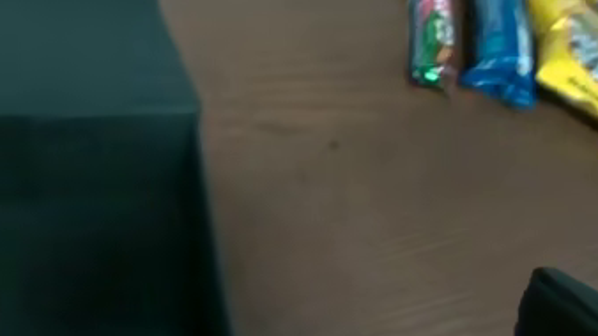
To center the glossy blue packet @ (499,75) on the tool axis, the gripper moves 19 cm to the right and 11 cm down.
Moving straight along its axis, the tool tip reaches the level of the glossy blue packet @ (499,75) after 33 cm.
